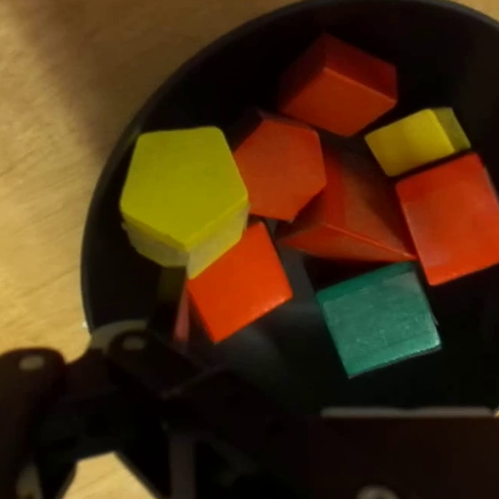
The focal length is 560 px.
Suppose two grippers wait at opposite side edges of the image. Which one, right or left, has the longer reach to the black bowl at <472, 68>? Left.
To shift a digital zoom from framing the green block at <377, 313> to framing the red block at <455, 216>, which horizontal direction must the view pan in the image, left or right? Right.
Swinging the camera left or right would put the black bowl at <472, 68> farther from the centre of view. Which is it? Left.
Pulling a blind down over this picture from the top, which disappears first: the red block at <455, 216> or the green block at <377, 313>? The red block.
To drag a cursor across this photo from the red block at <455, 216> to the green block at <377, 313>, which way would you move the mouse, left or right? Left.
